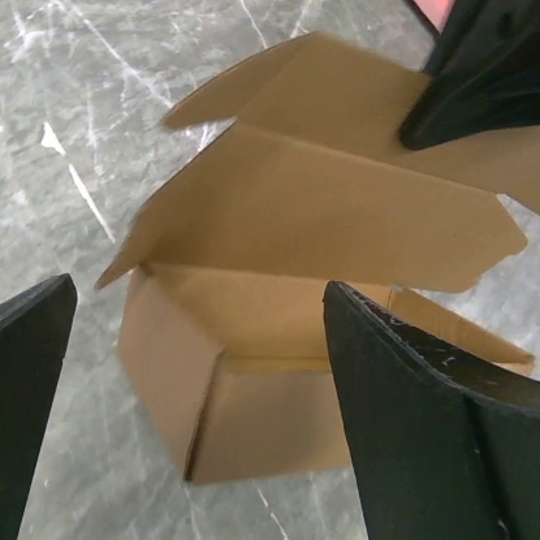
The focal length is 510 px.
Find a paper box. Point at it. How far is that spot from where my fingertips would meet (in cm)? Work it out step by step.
Where the fingertips would meet: at (196, 291), depth ≈ 14.9 cm
Paper box: at (310, 195), depth ≈ 23.1 cm
Forward = object depth - fingertip depth = 23.1 - 14.9 = 8.2 cm
Right of the fingertips ≈ 4.8 cm
Down from the fingertips ≈ -3.4 cm
Total distance = √(forward² + right² + down²) = √(8.2² + 4.8² + (-3.4)²) = 10.1 cm
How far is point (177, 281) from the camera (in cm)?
25.0
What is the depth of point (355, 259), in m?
0.278
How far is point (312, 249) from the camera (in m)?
0.263
